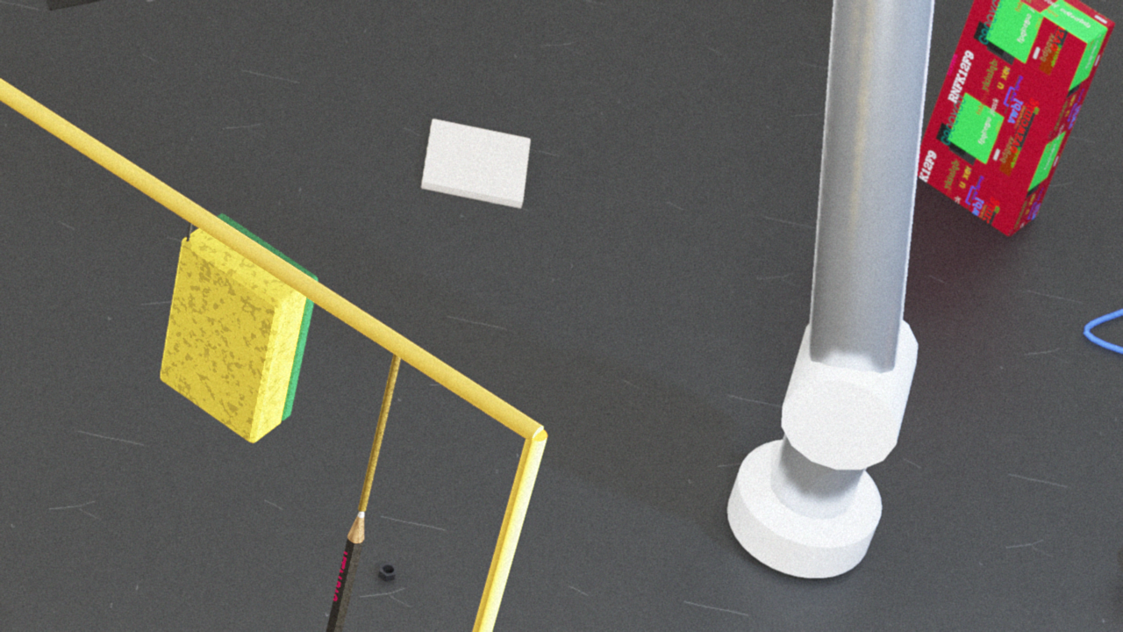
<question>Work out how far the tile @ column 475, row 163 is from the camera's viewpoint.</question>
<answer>About 6.5 ft.</answer>
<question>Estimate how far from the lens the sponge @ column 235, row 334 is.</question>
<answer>About 4.1 ft.</answer>
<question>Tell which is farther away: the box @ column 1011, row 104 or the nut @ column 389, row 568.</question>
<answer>The box.</answer>
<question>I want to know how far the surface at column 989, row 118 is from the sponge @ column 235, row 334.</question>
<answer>About 2.9 ft.</answer>
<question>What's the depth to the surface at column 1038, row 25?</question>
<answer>About 6.4 ft.</answer>
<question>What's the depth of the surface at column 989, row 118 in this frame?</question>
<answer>About 6.6 ft.</answer>
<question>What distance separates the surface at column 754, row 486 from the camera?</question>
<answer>About 5.8 ft.</answer>
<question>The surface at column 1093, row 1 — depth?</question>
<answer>About 7.5 ft.</answer>
